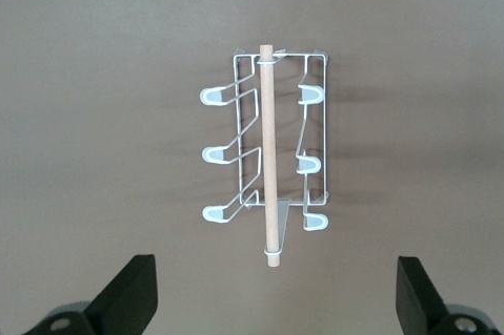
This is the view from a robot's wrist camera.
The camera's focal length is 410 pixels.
The Euclidean distance from the gripper fingertips to the wooden rod is two hundred ninety-two millimetres.
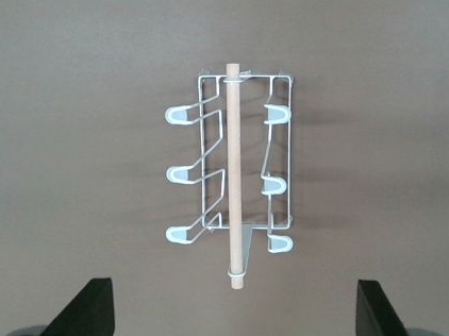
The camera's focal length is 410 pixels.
The Euclidean distance from the gripper fingertips to the wooden rod is two hundred ninety-four millimetres.
